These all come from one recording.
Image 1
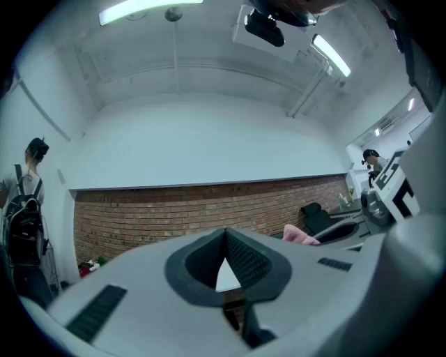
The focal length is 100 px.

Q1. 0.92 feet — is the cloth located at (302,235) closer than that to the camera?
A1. Yes.

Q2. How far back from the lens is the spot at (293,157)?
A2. 4.5 feet.

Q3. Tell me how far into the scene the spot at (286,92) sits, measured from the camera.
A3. 5.2 feet.

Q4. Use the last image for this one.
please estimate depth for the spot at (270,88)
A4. 5.1 feet.

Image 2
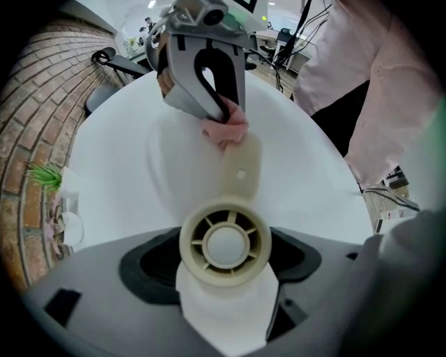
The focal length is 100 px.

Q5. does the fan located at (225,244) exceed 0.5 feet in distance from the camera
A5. No.

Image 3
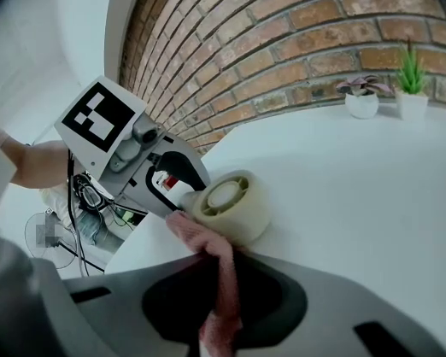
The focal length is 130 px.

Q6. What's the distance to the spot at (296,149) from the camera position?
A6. 0.6 feet.

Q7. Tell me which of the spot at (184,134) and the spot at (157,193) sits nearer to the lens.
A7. The spot at (157,193).

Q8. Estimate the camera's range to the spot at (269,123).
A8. 1.0 feet.

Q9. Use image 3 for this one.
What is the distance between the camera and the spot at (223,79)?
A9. 1.2 feet.

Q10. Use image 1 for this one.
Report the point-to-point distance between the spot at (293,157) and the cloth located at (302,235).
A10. 5.3 feet.

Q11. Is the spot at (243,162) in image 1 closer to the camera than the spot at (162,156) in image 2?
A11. No.

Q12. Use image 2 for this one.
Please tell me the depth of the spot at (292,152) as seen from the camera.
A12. 0.5 feet.

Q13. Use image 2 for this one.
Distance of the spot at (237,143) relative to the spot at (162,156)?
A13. 0.3 feet.

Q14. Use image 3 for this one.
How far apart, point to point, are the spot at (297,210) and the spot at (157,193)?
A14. 0.5 feet.

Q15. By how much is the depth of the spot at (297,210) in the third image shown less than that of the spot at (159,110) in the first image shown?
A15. 3.7 feet.

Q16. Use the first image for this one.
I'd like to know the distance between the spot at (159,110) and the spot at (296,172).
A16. 7.0 feet.

